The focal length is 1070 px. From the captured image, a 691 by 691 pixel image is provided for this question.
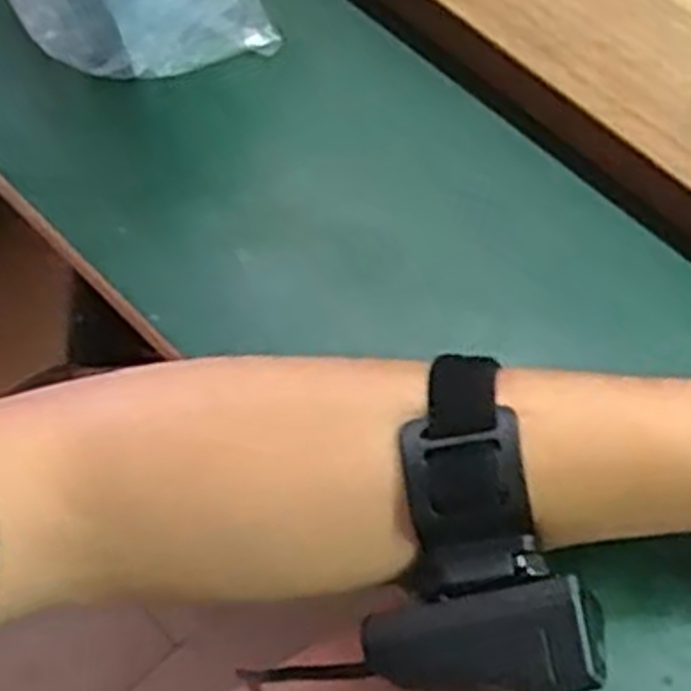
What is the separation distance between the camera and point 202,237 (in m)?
0.44

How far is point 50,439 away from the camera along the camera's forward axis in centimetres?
33.7

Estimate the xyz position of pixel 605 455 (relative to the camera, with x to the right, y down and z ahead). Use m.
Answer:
(0.076, 0.032, 0.306)

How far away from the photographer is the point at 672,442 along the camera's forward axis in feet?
0.98

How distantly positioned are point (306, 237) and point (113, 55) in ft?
0.36

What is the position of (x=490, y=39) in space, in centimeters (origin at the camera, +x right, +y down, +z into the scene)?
(6.0, -12.6, 44.2)

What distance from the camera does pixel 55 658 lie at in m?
1.12

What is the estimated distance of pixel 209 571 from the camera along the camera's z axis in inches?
12.99

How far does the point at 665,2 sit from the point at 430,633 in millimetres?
296

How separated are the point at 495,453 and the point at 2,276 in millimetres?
879

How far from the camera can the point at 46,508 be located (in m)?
0.33

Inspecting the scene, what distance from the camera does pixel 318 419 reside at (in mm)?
319

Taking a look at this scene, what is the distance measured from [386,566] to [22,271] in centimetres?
85.1

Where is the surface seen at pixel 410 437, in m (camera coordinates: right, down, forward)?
(0.020, 0.027, 0.316)

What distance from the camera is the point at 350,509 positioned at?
31.9cm

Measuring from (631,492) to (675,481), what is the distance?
13mm

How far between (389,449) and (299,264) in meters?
0.14

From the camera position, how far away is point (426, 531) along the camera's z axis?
12.51 inches
